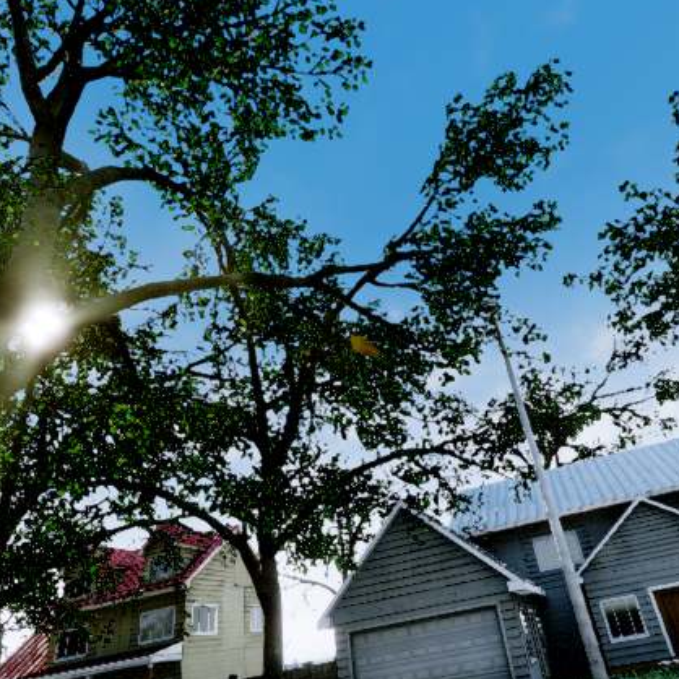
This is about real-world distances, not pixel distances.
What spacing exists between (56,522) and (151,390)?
11.4 feet

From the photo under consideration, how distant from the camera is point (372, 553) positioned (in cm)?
1787

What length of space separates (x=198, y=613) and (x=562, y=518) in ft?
59.9

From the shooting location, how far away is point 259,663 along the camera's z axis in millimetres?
29237

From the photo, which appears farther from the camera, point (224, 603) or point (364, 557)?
point (224, 603)

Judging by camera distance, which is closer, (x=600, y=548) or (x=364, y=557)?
(x=364, y=557)

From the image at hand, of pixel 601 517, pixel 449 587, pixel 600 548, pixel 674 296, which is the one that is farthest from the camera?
pixel 601 517

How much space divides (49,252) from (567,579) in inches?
524

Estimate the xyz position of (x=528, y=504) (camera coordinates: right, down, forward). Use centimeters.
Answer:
(942, 815, 2444)

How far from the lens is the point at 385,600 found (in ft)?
55.7

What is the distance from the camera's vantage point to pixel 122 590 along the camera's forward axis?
27.4m

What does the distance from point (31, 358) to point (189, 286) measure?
2.95 m

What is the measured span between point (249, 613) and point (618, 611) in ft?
65.9

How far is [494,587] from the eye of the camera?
15.7 meters

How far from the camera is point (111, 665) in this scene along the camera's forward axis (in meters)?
23.7

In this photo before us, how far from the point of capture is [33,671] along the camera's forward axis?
2876 cm

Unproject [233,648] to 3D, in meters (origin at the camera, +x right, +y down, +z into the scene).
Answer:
(-5.33, 16.22, 27.75)

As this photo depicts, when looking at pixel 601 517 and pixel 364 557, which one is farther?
pixel 601 517

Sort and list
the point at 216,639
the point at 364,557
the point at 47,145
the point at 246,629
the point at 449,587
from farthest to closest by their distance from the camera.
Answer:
1. the point at 246,629
2. the point at 216,639
3. the point at 364,557
4. the point at 449,587
5. the point at 47,145

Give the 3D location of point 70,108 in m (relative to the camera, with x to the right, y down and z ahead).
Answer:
(-5.12, -4.49, 10.99)

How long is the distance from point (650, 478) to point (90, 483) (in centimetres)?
2239

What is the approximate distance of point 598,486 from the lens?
929 inches

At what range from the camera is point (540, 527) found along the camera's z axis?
2292cm
